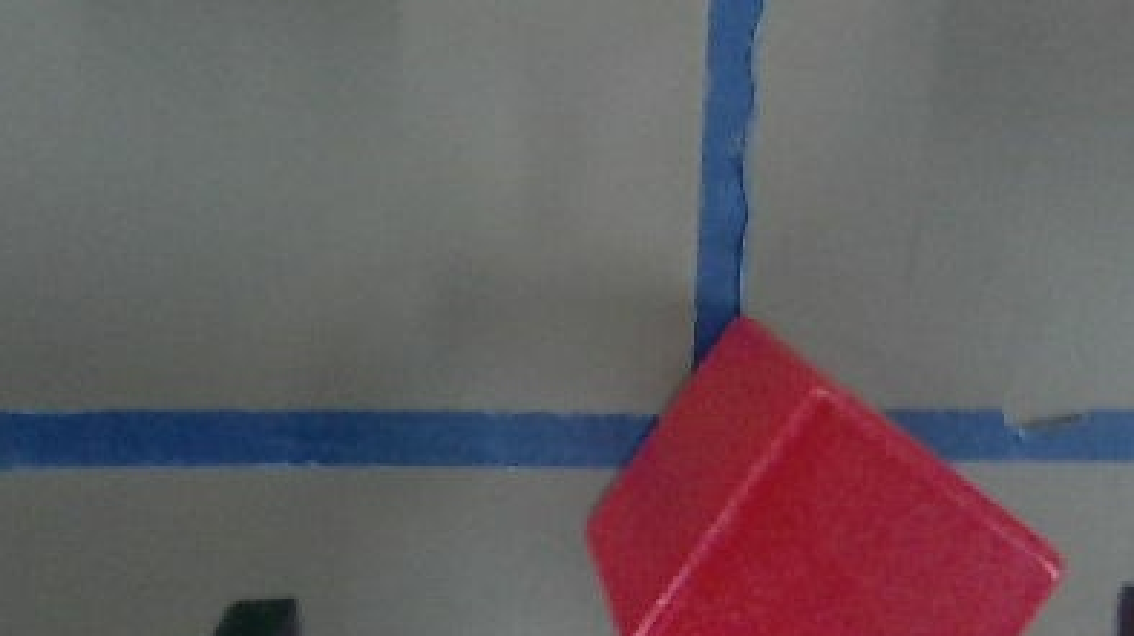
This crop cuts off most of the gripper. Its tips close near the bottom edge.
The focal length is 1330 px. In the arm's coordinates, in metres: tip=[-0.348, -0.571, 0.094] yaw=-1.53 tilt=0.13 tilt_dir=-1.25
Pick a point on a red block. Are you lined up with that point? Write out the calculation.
Red block: pixel (807, 571)
Going straight down, the gripper lands at: (597, 409)
Gap right in the picture ≈ 0.027 m
Gap up in the picture ≈ -0.014 m
Picture right, in the arm's axes = (cos(yaw), sin(yaw)) = (cos(-1.53), sin(-1.53)) = (0.041, -0.999)
Picture up, in the arm's axes = (-sin(yaw), cos(yaw)) = (0.999, 0.041)
Move = gap right × picture right + gap up × picture up = 0.027 × (0.041, -0.999) + (-0.014) × (0.999, 0.041) = (-0.013, -0.028) m
Goal = tip + move = (-0.348, -0.571) + (-0.013, -0.028) = (-0.361, -0.599) m
Distance to move = √((-0.013)² + (-0.028)²) = 0.031 m
Lined up (within 0.02 m)? 0.031 ≥ 0.02, so no
